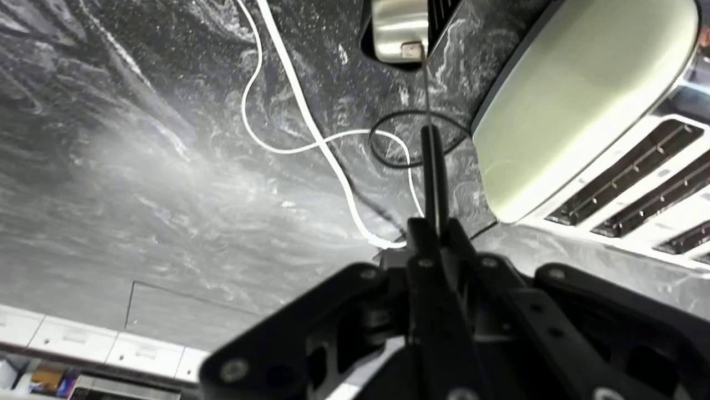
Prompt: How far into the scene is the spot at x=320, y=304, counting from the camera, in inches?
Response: It's about 4.2 inches away.

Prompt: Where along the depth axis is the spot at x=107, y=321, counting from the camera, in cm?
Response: Somewhere near 128.8 centimetres.

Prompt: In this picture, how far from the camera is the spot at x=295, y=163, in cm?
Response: About 60.9 centimetres from the camera.

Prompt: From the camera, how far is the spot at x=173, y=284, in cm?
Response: Estimated at 100.5 centimetres.

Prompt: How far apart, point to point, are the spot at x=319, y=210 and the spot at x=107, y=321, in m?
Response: Somewhere around 1.003 metres.

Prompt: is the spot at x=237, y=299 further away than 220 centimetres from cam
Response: no

